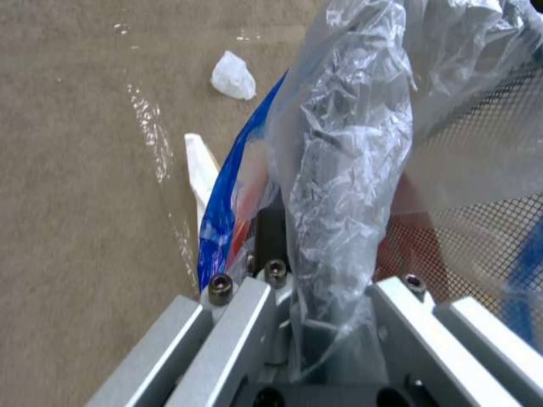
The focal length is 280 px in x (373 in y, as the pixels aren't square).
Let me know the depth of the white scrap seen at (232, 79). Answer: I'd estimate 59.1 centimetres.
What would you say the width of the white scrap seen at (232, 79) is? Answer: Looks like 9.6 centimetres.
